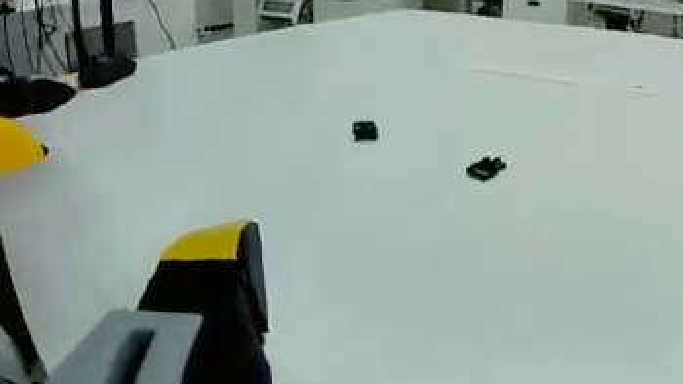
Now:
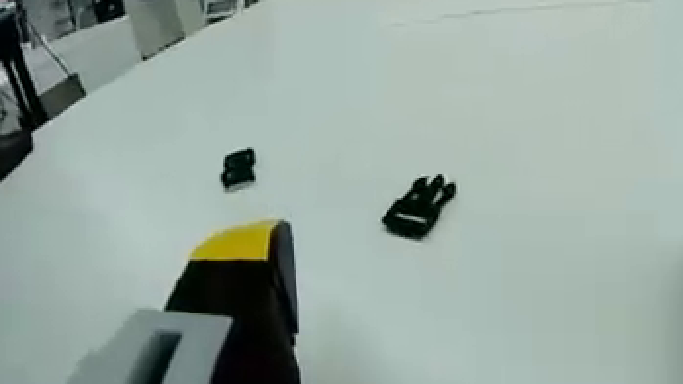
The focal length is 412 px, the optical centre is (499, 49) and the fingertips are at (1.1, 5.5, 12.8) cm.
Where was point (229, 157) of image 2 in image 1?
[356, 124]
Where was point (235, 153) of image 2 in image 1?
[360, 123]
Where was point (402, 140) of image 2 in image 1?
[475, 138]
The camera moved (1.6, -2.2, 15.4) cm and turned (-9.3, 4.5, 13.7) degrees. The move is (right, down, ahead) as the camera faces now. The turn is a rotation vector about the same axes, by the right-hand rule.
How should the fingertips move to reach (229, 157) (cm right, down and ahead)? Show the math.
Match in image 1: (356, 124)
Lens distortion: too large to triangulate
Depth ≈ 20.5 cm
Right of the camera ≈ -16.4 cm
Down from the camera ≈ 6.6 cm
From the fingertips = (right, down, depth) - fingertips = (-16.4, 6.6, 20.5) - (1.1, 5.5, 12.8) = (-17.5, 1.1, 7.7) cm
Between the fingers? no
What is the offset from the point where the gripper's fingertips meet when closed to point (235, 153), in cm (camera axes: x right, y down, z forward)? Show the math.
Match in image 1: (360, 123)
Lens distortion: too large to triangulate
Depth ≈ 21.0 cm
Right of the camera ≈ -16.3 cm
Down from the camera ≈ 6.4 cm
From the fingertips = (right, down, depth) - fingertips = (-16.3, 6.4, 21.0) - (1.1, 5.5, 12.8) = (-17.4, 0.9, 8.2) cm
Between the fingers? no
